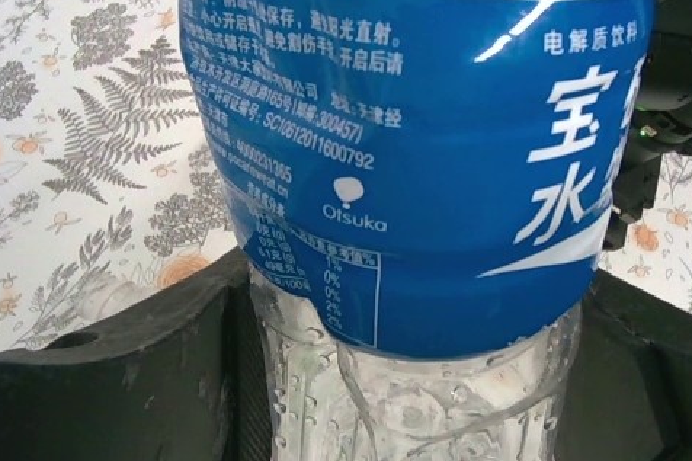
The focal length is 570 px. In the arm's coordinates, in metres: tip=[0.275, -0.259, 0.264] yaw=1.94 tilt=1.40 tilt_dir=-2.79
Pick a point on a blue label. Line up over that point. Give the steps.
Blue label: at (410, 102)
Going straight down, the gripper lands at: (409, 234)
Error right in the picture: about -0.009 m
Error up in the picture: about -0.026 m, after correcting for the viewing angle (in raw pixels, the point is above the landing spot)
Picture right, in the arm's axes = (cos(yaw), sin(yaw)) = (cos(1.94), sin(1.94)) = (-0.361, 0.933)
Picture up, in the arm's axes = (-sin(yaw), cos(yaw)) = (-0.933, -0.361)
Move = error right * picture right + error up * picture up = -0.009 * (-0.361, 0.933) + (-0.026) * (-0.933, -0.361) = (0.028, 0.001) m
Target = tip + move = (0.275, -0.259) + (0.028, 0.001) = (0.303, -0.258) m
Distance to move = sqrt(0.028^2 + 0.001^2) = 0.028 m
Lined up before the move (within 0.02 m)? 0.028 >= 0.02, so no
